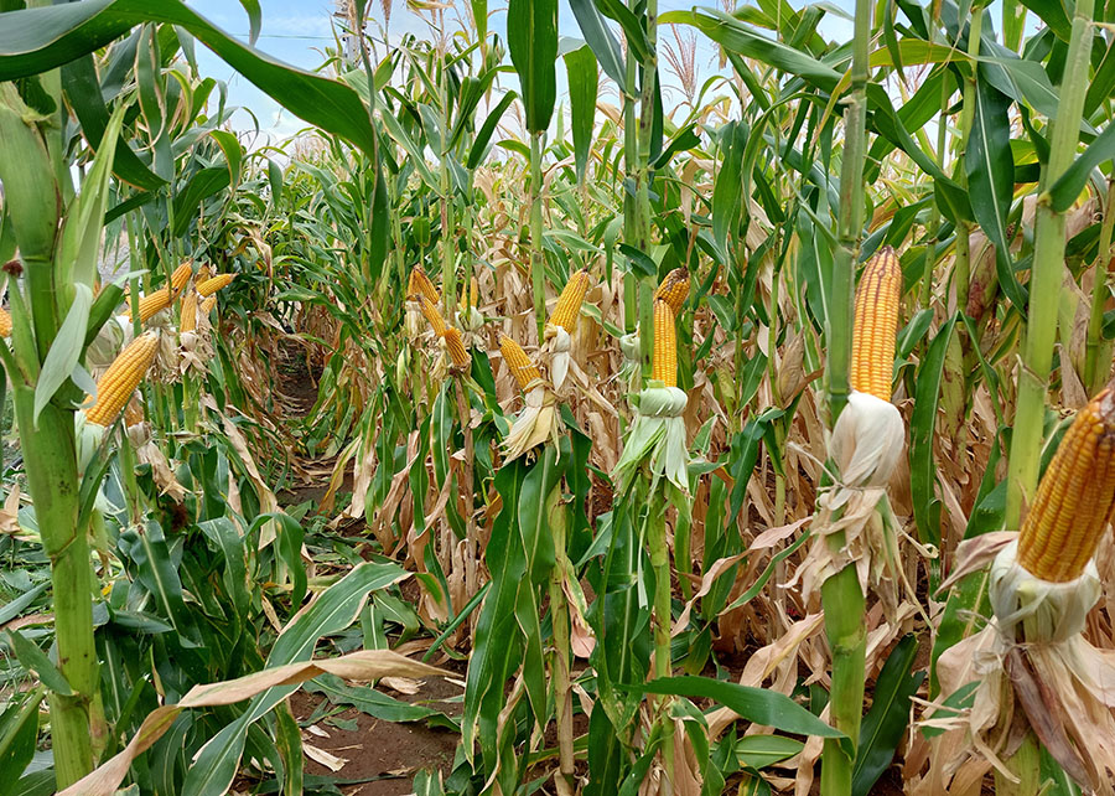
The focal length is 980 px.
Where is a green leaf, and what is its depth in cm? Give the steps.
Position in the image: (924, 439)
Endpoints: (922, 541), (949, 320)
Apparent span = sqrt((949 - 922)^2 + (541 - 320)^2) = 223 px
Real span ≈ 29.1 cm
Distance = focal length * real span / apparent span = 980 * 29.1 / 223 = 127.9 cm
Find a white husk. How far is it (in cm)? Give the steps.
Position in the image: (859, 501)
Endpoints: (861, 588), (871, 397)
Apparent span = sqrt((871 - 861)^2 + (588 - 397)^2) = 191 px
Real span ≈ 17.7 cm
Distance = focal length * real span / apparent span = 980 * 17.7 / 191 = 90.8 cm
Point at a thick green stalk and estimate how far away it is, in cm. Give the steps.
Position in the image: (66, 578)
Endpoints: (32, 388), (81, 775)
Apparent span = sqrt((81 - 32)^2 + (775 - 388)^2) = 390 px
Real span ≈ 37.7 cm
Distance = focal length * real span / apparent span = 980 * 37.7 / 390 = 94.7 cm
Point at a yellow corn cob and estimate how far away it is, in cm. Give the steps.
Position in the image: (876, 325)
Endpoints: (870, 393), (883, 247)
Apparent span = sqrt((883 - 870)^2 + (393 - 247)^2) = 147 px
Real span ≈ 13.8 cm
Distance = focal length * real span / apparent span = 980 * 13.8 / 147 = 92.0 cm
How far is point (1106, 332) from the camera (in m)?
1.157
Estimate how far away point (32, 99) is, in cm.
88.4
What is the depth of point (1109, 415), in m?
0.735
